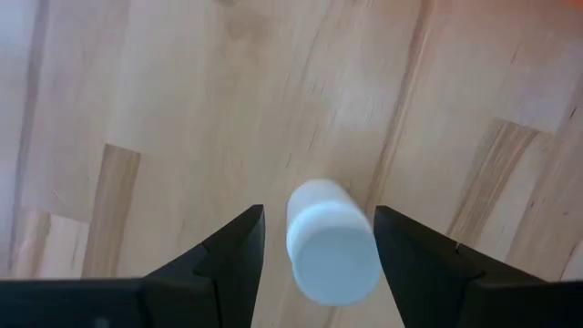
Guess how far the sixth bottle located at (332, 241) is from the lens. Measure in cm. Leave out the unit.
11.3
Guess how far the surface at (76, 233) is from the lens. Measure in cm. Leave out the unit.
18.8
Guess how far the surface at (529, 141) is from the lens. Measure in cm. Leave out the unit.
17.9
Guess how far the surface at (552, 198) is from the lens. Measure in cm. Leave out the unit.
18.5
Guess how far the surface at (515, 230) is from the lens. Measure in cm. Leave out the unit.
18.8
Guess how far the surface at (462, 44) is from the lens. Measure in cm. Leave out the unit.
17.0
